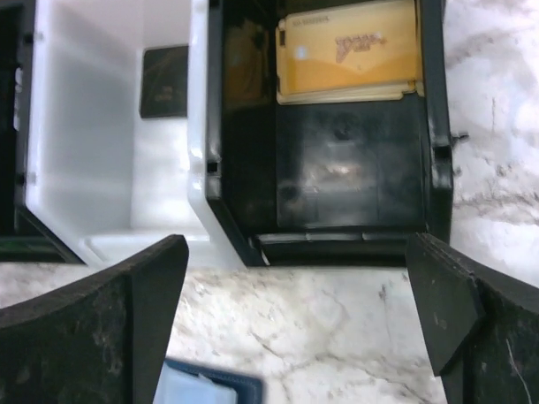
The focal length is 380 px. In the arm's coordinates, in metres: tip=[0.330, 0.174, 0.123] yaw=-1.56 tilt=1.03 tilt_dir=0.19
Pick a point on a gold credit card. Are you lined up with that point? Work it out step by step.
Gold credit card: at (346, 45)
Spot straight below the gripper: (334, 242)
Offset right in the picture: about 0.005 m
Offset up in the picture: about 0.128 m
Picture right, in the arm's axes = (cos(yaw), sin(yaw)) = (cos(-1.56), sin(-1.56)) = (0.011, -1.000)
Picture up, in the arm's axes = (-sin(yaw), cos(yaw)) = (1.000, 0.011)
Move = offset right * picture right + offset up * picture up = 0.005 * (0.011, -1.000) + 0.128 * (1.000, 0.011) = (0.128, -0.004) m
Target = tip + move = (0.330, 0.174) + (0.128, -0.004) = (0.458, 0.170) m
Distance to move = sqrt(0.128^2 + (-0.004)^2) = 0.128 m
Lined up (within 0.02 m)? 0.128 >= 0.02, so no
